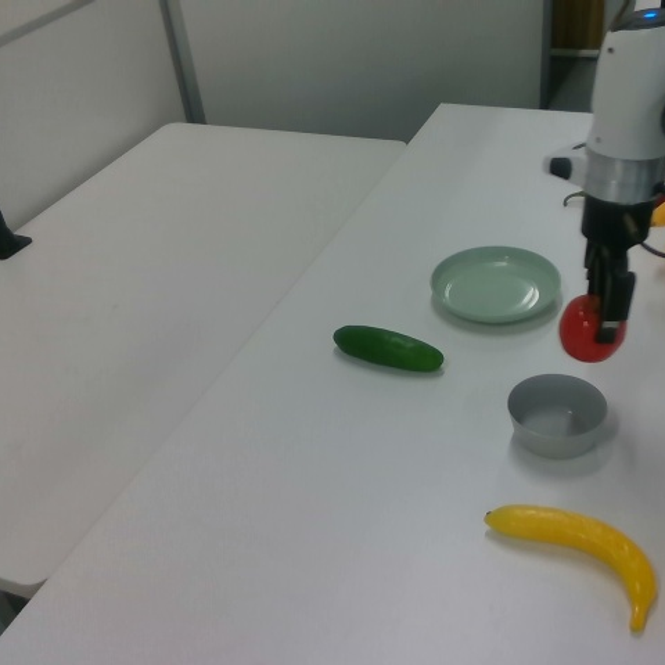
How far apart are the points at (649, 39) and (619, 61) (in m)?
0.03
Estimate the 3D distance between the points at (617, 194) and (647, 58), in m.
0.14
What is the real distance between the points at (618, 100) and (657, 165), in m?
0.08
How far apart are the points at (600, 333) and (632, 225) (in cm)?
13.5
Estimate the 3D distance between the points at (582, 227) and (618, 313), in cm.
10.2
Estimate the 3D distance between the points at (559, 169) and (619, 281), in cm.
14.0
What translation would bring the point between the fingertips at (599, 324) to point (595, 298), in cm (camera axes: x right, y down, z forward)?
0.0, -3.2, 2.1
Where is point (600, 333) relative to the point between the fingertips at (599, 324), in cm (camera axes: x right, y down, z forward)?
-0.9, 1.0, -4.2
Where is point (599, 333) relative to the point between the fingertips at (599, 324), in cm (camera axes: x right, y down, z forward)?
-1.0, 1.0, -4.2
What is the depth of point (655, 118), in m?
0.82
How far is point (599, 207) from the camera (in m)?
0.89
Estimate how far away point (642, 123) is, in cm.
82.7
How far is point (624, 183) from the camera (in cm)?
86.1
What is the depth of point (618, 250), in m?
0.91
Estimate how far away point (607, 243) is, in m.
0.91
